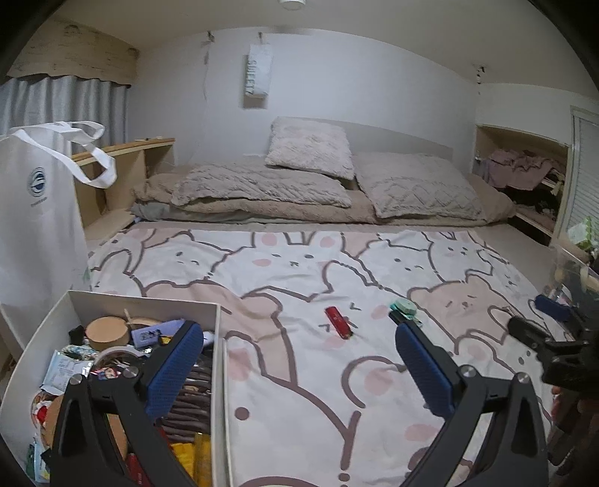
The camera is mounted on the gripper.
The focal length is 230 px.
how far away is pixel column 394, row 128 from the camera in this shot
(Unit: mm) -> 1097 mm
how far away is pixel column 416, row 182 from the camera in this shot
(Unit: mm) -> 889 mm
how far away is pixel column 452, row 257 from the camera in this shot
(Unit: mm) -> 630 mm
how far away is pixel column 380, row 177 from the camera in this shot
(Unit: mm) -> 927 mm
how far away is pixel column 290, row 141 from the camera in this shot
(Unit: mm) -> 892 mm
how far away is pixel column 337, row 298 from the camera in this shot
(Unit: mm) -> 463 mm
